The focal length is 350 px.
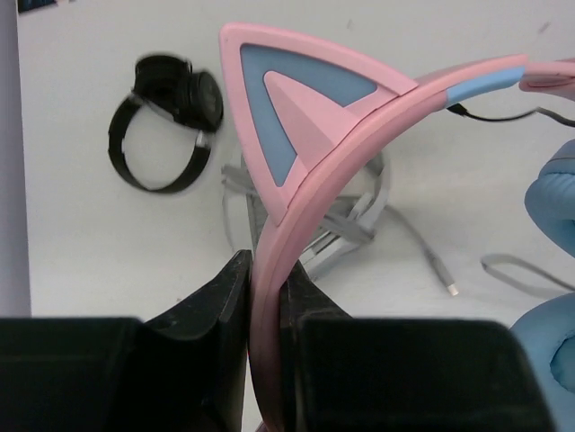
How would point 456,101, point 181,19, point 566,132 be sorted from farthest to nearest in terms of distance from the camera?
point 181,19 → point 566,132 → point 456,101

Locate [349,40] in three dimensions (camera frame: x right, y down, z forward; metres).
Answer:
(0.083, -0.215, 0.423)

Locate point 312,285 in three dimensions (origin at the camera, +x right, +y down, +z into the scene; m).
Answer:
(0.009, 0.019, 0.103)

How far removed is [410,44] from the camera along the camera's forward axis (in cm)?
40.6

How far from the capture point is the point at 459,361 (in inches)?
1.24

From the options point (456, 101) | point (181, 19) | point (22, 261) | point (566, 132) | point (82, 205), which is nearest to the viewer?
point (456, 101)

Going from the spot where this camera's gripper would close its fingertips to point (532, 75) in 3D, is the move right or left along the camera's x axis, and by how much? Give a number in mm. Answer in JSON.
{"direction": "right", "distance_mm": 78}

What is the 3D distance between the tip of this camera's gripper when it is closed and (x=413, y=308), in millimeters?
304

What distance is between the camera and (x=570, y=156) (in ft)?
0.416

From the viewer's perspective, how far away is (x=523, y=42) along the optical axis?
37.7 cm

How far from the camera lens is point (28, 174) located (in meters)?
0.538

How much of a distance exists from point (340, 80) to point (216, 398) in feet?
0.272

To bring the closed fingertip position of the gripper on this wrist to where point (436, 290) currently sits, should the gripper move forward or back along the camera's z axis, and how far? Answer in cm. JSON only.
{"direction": "forward", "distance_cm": 24.2}

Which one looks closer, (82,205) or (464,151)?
(464,151)

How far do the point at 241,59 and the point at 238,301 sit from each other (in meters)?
0.064

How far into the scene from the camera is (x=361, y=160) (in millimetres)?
100

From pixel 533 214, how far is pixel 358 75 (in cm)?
9.8

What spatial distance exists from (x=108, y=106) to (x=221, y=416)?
0.530 metres

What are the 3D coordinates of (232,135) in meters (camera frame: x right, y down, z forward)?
(-0.063, -0.108, 0.456)

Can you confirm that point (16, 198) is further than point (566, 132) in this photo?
Yes

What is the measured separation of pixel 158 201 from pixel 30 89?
289mm

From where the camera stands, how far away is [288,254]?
0.105 metres

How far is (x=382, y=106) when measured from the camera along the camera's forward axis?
3.87 inches

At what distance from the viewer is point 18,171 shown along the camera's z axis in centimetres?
55.2

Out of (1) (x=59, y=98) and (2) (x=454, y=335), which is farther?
(1) (x=59, y=98)

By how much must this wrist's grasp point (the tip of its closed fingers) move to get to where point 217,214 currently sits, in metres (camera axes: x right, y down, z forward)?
(-0.076, -0.023, 0.309)

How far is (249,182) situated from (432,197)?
206 millimetres
